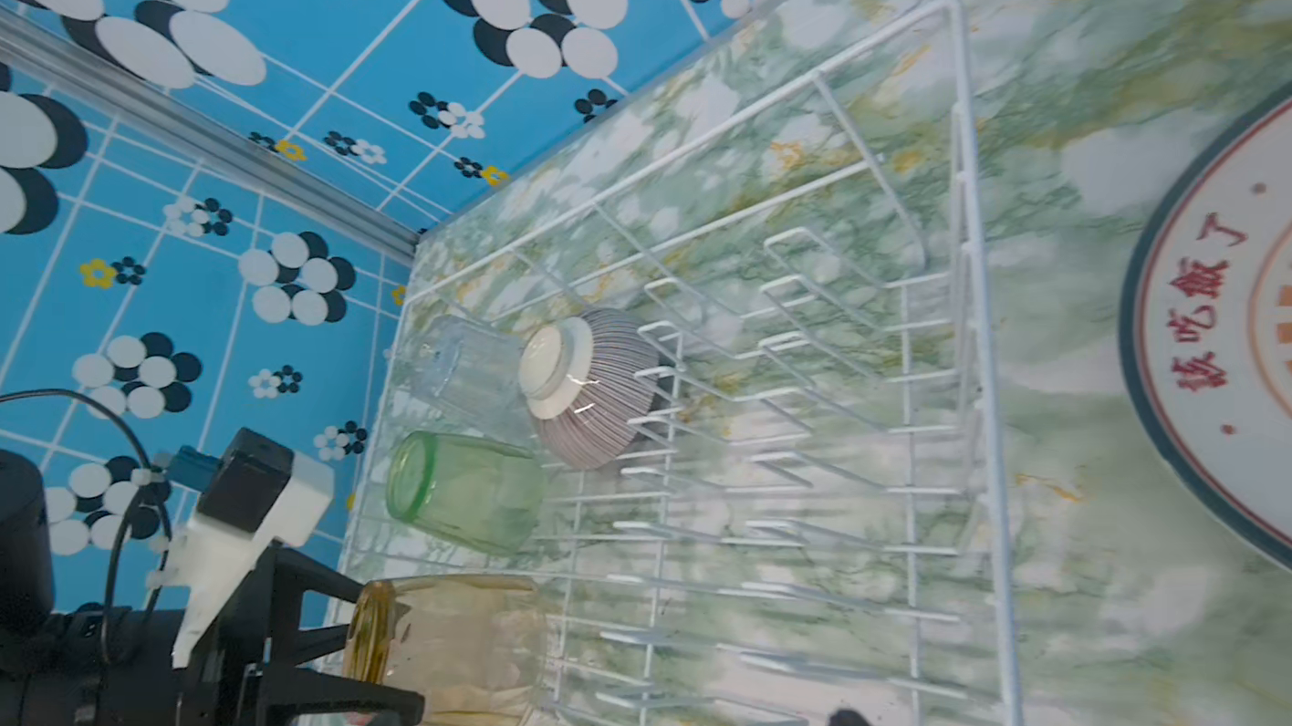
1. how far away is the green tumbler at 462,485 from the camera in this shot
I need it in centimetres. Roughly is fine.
43
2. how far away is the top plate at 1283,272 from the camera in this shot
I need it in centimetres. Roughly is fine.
20
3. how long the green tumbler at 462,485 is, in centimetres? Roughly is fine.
11
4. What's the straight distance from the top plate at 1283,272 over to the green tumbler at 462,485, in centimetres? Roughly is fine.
41
